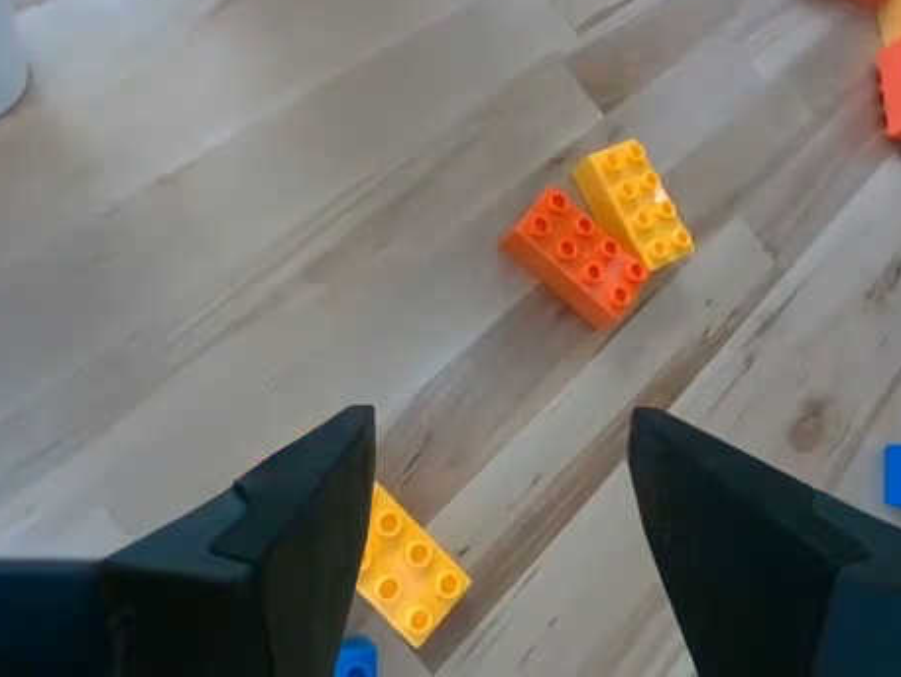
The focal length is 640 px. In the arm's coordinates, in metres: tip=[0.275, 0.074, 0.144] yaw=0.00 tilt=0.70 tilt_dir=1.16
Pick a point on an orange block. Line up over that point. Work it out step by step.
Orange block: at (557, 245)
Spot straight below the gripper: (355, 481)
Offset right in the image ~ 0.083 m
Offset up in the image ~ 0.103 m
Image right, in the arm's axes = (cos(yaw), sin(yaw)) = (cos(0.00), sin(0.00)) = (1.000, 0.000)
Image up, in the arm's axes = (-sin(yaw), cos(yaw)) = (0.000, 1.000)
Move = offset right * image right + offset up * image up = 0.083 * (1.000, 0.000) + 0.103 * (0.000, 1.000) = (0.083, 0.103) m
Goal = tip + move = (0.275, 0.074) + (0.083, 0.103) = (0.358, 0.177) m
Distance to move = sqrt(0.083**2 + 0.103**2) = 0.132 m
Lined up before the move (within 0.02 m)? 0.132 >= 0.02, so no
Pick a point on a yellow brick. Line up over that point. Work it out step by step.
Yellow brick: at (614, 176)
Spot straight below the gripper: (355, 481)
Offset right in the image ~ 0.115 m
Offset up in the image ~ 0.144 m
Image right, in the arm's axes = (cos(yaw), sin(yaw)) = (cos(0.00), sin(0.00)) = (1.000, 0.000)
Image up, in the arm's axes = (-sin(yaw), cos(yaw)) = (0.000, 1.000)
Move = offset right * image right + offset up * image up = 0.115 * (1.000, 0.000) + 0.144 * (0.000, 1.000) = (0.115, 0.144) m
Goal = tip + move = (0.275, 0.074) + (0.115, 0.144) = (0.390, 0.218) m
Distance to move = sqrt(0.115**2 + 0.144**2) = 0.184 m
Lined up before the move (within 0.02 m)? 0.184 >= 0.02, so no
